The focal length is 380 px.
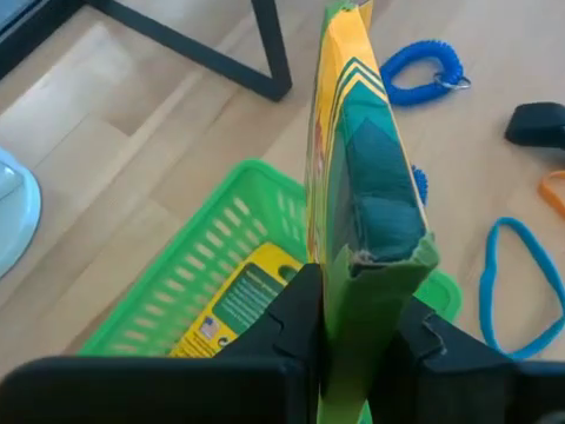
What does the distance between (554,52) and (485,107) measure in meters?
0.06

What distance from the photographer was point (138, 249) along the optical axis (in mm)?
241

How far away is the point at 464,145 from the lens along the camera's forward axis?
0.23 metres

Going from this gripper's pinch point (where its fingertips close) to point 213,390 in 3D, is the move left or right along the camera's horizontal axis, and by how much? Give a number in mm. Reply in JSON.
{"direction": "left", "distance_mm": 22}

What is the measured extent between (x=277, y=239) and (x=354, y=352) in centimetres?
13.7

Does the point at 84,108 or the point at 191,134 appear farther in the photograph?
the point at 84,108

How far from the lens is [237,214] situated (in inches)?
7.51

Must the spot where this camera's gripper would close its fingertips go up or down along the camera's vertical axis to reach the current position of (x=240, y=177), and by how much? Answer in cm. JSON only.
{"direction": "up", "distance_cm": 3.6}

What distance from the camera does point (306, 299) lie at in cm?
8.0

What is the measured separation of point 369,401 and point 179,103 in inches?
9.92

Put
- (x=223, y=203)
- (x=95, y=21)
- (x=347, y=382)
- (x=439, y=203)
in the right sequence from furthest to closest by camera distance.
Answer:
1. (x=95, y=21)
2. (x=439, y=203)
3. (x=223, y=203)
4. (x=347, y=382)

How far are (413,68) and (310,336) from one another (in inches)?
9.41

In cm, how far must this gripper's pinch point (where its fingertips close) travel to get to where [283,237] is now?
9.3

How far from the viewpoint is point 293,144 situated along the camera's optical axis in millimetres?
250

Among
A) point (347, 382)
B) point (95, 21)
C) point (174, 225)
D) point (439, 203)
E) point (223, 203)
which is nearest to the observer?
point (347, 382)

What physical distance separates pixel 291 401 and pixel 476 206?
0.21 m

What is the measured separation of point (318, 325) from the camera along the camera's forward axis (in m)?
0.07

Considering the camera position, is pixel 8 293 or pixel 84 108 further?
pixel 84 108

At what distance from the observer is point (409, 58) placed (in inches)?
10.01

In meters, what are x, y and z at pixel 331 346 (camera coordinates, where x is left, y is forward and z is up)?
(-0.009, 0.069, -0.025)

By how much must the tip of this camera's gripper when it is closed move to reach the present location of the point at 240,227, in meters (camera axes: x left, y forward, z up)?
(0.036, 0.086, 0.012)

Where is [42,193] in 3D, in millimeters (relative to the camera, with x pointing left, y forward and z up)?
(167, 273, 13)

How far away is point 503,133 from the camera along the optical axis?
0.23 metres

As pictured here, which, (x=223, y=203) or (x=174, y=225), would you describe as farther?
(x=174, y=225)

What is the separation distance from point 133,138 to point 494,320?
0.26 metres

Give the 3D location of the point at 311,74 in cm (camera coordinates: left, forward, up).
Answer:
(-2.1, 27.0, 9.7)

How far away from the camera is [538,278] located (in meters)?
0.19
